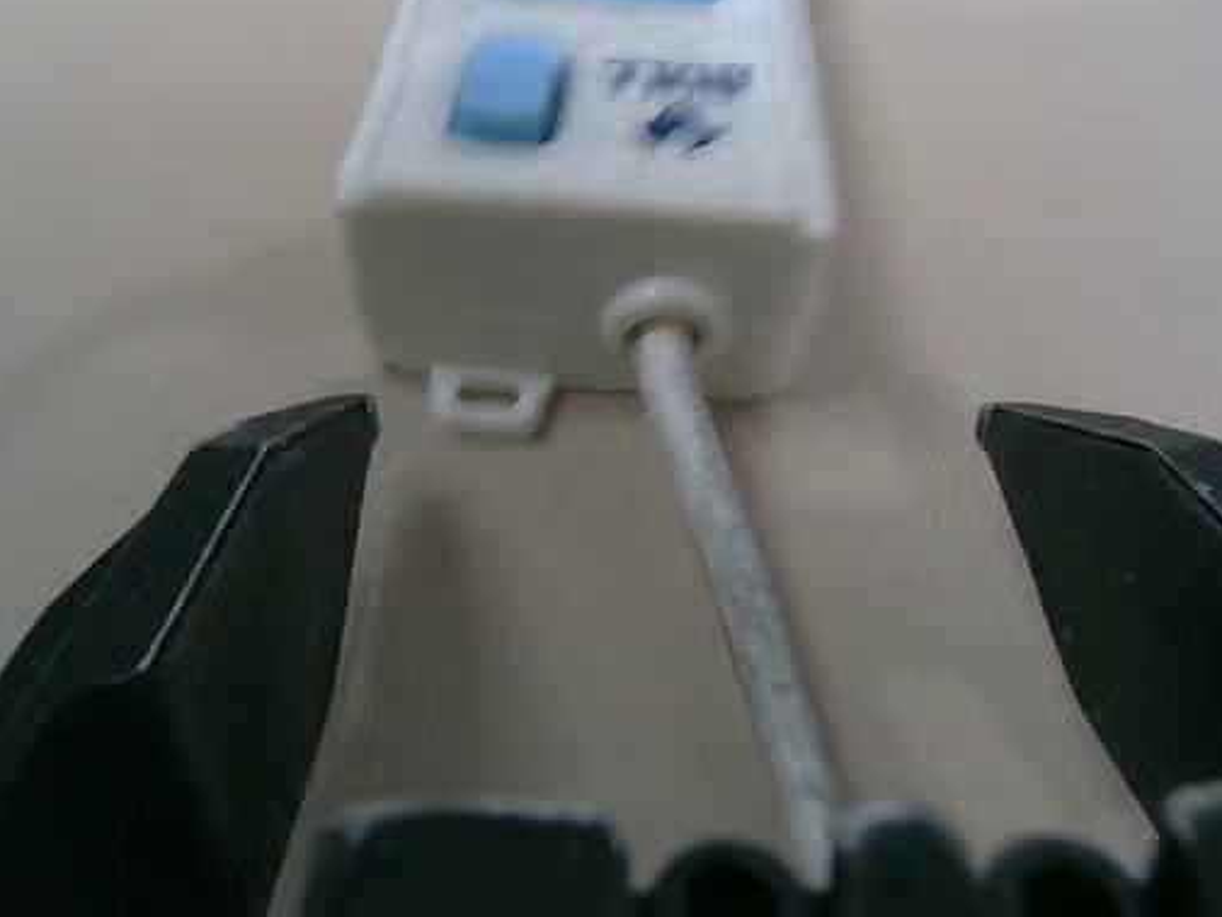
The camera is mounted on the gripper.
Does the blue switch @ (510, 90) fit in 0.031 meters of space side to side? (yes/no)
Yes.

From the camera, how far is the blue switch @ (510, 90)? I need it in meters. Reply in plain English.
Measured from the camera, the blue switch @ (510, 90) is 0.111 meters away.

